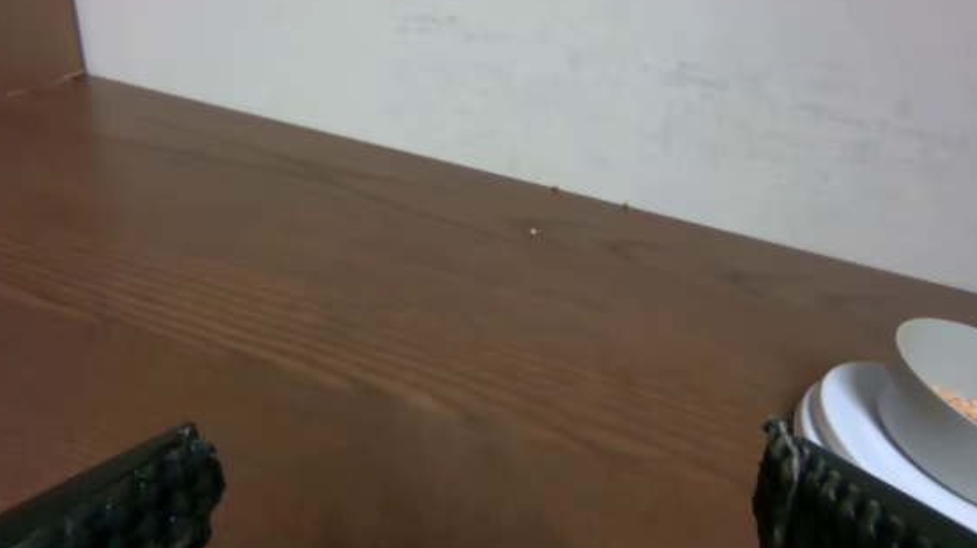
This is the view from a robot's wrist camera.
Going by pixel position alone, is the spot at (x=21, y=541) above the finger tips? Nope
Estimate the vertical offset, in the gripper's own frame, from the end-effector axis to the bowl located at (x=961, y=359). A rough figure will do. Down by 13 cm
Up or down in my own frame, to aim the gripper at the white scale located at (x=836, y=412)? Down
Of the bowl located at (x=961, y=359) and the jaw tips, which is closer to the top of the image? The bowl located at (x=961, y=359)
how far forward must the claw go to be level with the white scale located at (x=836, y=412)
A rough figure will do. 18 cm
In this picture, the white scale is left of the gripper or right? Right
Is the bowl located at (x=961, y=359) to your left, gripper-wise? Nope
